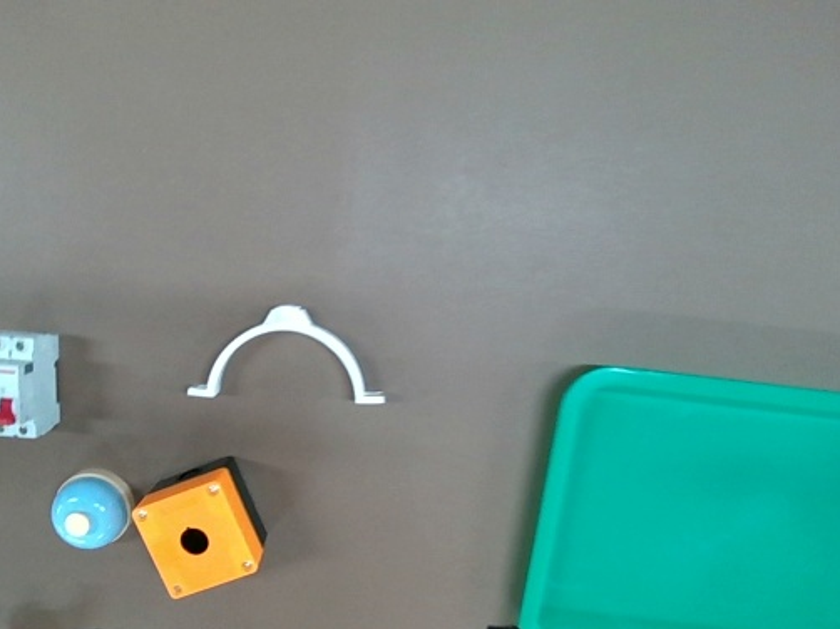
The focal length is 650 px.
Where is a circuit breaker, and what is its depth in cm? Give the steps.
Position in the image: (12, 383)
Edge pixels: (15, 332), (15, 437)
Size in the image = 437 − 332 = 105 px
Actual size ≈ 7.9 cm
Depth = focal length × actual size ÷ size in the image = 650 × 7.9 ÷ 105 = 48.9 cm
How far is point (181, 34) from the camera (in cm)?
46.1
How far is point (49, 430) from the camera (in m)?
0.512
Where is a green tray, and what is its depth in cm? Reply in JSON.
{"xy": [700, 552], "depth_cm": 53.5}
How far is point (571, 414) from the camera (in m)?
0.486
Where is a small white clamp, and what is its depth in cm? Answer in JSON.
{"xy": [285, 318], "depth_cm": 49.1}
